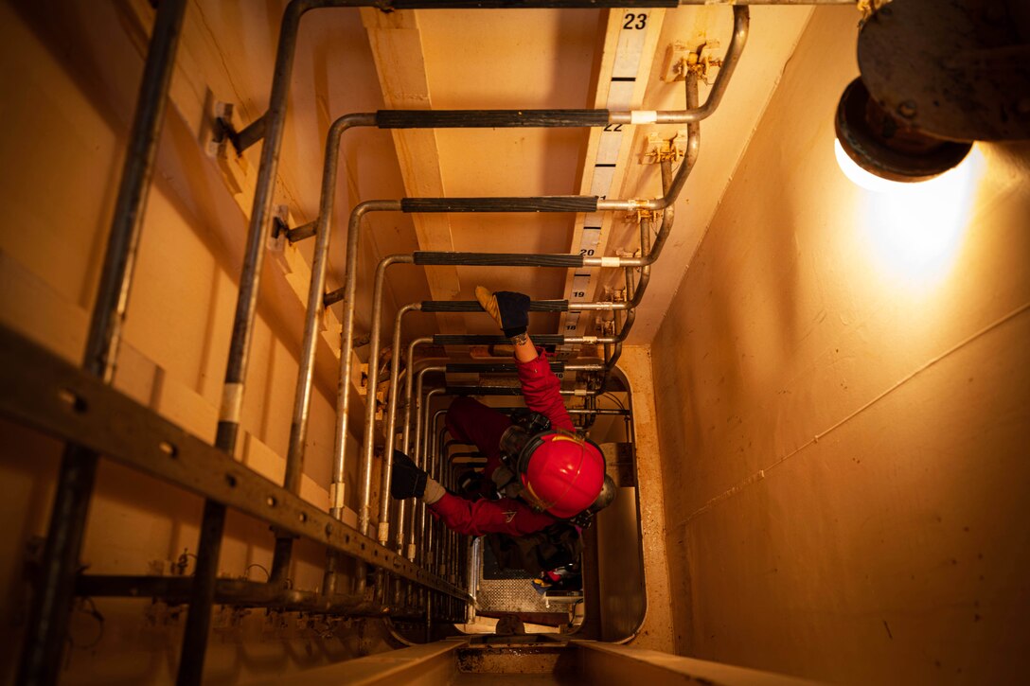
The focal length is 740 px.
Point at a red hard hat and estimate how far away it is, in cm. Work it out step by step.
Location: (564, 474)
Edges: (562, 431), (564, 518)
Size in the image = sqrt((564 - 562)^2 + (518 - 431)^2) = 87 px
Actual size ≈ 24.3 cm
Depth = focal length * actual size / size in the image = 740 * 24.3 / 87 = 206.7 cm
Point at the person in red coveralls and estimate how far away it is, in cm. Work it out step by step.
Location: (516, 450)
Edges: (507, 535), (526, 295)
Size in the image = sqrt((526 - 507)^2 + (535 - 295)^2) = 241 px
Actual size ≈ 74.0 cm
Depth = focal length * actual size / size in the image = 740 * 74.0 / 241 = 227.2 cm
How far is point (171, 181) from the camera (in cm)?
143.5
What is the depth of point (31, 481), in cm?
109.6
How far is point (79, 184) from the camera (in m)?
1.214
